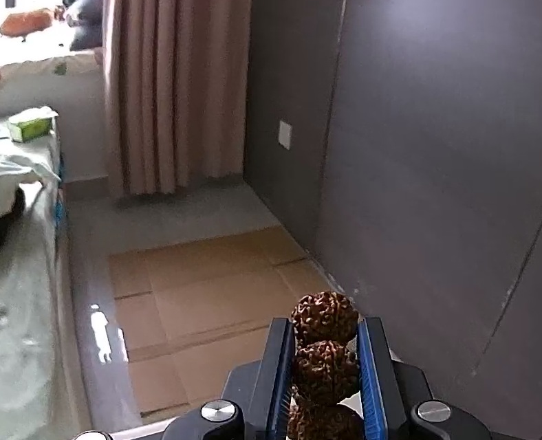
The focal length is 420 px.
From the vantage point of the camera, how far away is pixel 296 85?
140.1cm

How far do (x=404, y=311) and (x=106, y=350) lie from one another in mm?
812

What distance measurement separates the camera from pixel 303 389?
10.7 cm

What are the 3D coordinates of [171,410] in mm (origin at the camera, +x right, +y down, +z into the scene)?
(-250, 455, 935)

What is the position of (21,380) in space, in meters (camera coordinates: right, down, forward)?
(-0.339, 0.210, 0.467)

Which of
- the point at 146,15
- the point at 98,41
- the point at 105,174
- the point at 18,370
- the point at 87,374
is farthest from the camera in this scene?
the point at 105,174

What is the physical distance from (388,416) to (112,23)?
160.1 centimetres

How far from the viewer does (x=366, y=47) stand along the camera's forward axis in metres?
1.023

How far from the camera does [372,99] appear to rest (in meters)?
1.038

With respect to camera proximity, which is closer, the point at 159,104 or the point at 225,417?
the point at 225,417

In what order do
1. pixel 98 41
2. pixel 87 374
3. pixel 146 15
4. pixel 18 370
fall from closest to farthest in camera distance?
pixel 18 370 → pixel 87 374 → pixel 146 15 → pixel 98 41

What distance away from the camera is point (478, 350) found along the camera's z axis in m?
0.818

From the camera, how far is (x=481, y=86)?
28.18 inches

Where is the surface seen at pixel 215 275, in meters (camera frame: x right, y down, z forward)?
(-0.185, 0.182, 1.391)

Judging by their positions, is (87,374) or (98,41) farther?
(98,41)

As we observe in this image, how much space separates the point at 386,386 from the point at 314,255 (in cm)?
139.3

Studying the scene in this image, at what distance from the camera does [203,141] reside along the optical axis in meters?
1.773

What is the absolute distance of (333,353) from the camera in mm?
108

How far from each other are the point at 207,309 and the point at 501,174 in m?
0.897

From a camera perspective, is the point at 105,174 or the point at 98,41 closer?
the point at 98,41

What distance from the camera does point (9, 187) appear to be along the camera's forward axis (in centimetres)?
73.2

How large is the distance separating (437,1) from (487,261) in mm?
560

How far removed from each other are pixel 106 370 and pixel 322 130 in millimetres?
943
